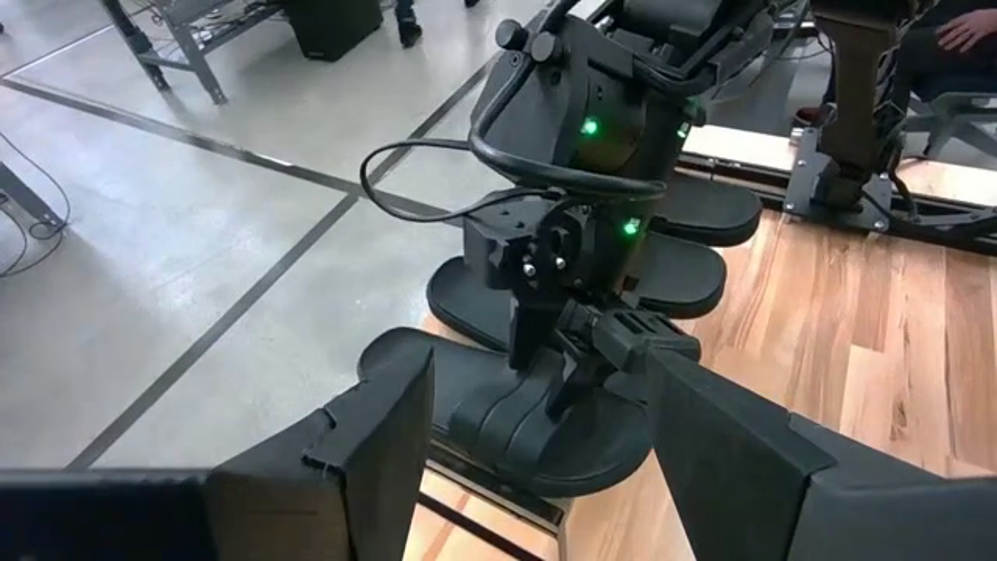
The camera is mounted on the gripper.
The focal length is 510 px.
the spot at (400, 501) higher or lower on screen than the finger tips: lower
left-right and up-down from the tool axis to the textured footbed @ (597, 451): right: 2.2 inches, then down: 6.7 inches
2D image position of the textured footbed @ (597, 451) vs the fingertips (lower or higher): lower
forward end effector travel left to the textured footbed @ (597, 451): 7.5 inches
